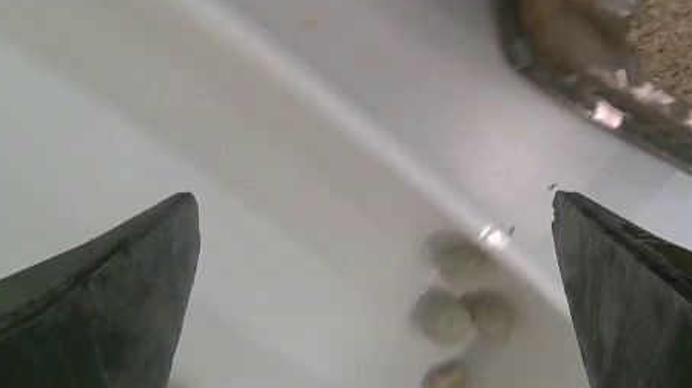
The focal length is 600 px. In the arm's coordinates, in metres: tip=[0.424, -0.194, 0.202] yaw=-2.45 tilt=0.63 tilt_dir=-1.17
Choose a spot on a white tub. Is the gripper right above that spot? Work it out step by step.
White tub: at (278, 54)
Going straight down, the gripper lands at: (307, 73)
Gap right in the picture ≈ -0.016 m
Gap up in the picture ≈ 0.011 m
Picture right, in the arm's axes = (cos(yaw), sin(yaw)) = (cos(-2.45), sin(-2.45)) = (-0.770, -0.638)
Picture up, in the arm's axes = (-sin(yaw), cos(yaw)) = (0.638, -0.770)
Move = gap right × picture right + gap up × picture up = -0.016 × (-0.770, -0.638) + 0.011 × (0.638, -0.770) = (0.019, 0.002) m
Goal = tip + move = (0.424, -0.194) + (0.019, 0.002) = (0.443, -0.192) m
Length of the move = √(0.019² + 0.002²) = 0.019 m
Lined up (within 0.02 m)? 0.019 < 0.02, so yes
